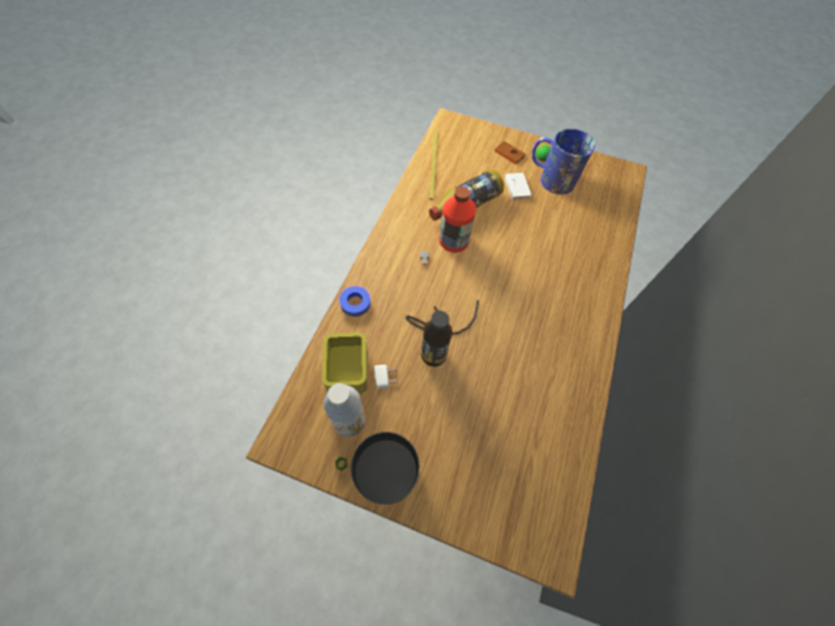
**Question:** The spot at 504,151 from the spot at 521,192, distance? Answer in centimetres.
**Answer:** 14.2 cm

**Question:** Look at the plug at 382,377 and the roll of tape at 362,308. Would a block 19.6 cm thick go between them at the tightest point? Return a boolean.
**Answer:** false

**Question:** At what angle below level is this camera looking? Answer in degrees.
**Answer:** 61°

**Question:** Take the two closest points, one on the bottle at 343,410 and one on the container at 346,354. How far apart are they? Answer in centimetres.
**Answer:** 2.0 cm

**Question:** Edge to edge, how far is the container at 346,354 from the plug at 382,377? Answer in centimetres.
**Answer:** 1.3 cm

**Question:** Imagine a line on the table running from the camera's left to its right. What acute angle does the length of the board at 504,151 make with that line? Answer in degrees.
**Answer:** 42°

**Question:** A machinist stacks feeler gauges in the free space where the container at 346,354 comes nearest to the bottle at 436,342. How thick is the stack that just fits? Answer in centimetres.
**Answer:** 10.1 cm

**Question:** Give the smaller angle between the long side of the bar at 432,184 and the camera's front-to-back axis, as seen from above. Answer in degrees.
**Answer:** 0°

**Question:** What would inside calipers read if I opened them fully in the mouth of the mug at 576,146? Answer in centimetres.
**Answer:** 8.6 cm

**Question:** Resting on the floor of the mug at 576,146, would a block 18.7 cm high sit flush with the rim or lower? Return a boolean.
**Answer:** false

